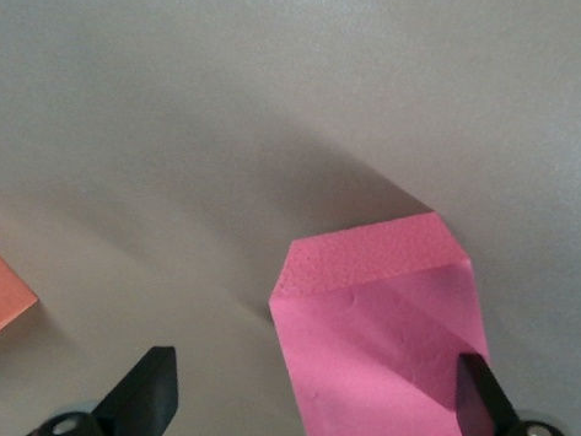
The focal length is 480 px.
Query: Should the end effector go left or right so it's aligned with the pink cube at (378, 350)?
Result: Looks like right.
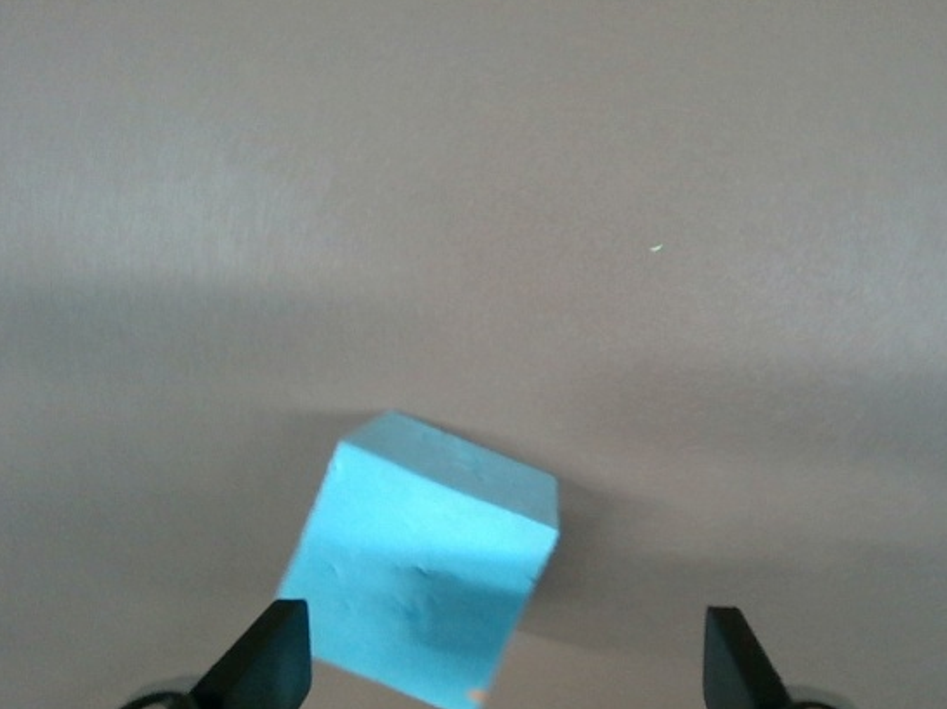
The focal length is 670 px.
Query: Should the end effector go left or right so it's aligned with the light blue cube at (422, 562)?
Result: Looks like left.
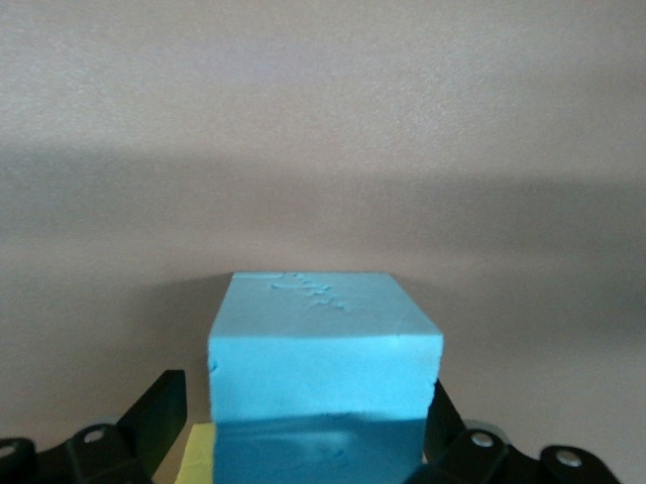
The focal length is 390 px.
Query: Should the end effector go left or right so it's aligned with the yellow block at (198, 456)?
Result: Looks like left.
